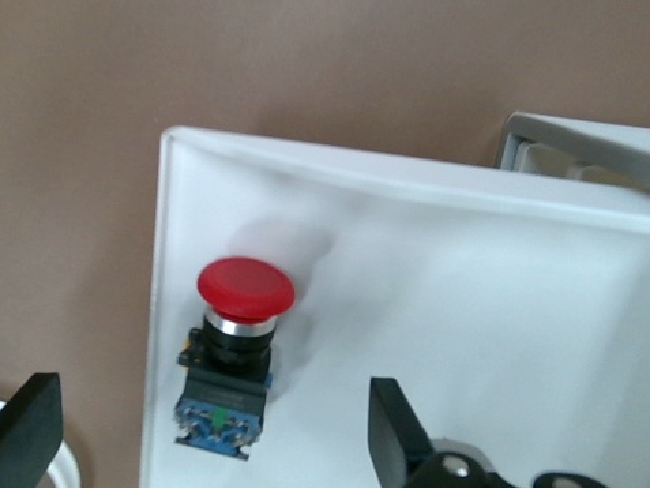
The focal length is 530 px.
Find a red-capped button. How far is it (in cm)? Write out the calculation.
Location: (245, 291)
Endpoints: (200, 273), (289, 307)
Span in pixels = √((289 − 200)² + (307 − 273)²) = 95 px
True span ≈ 3.7 cm
Depth = focal length × true span ÷ span in pixels = 530 × 3.7 ÷ 95 = 20.6 cm
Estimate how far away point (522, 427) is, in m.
0.229
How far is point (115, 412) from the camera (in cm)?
43.3
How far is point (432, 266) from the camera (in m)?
0.209
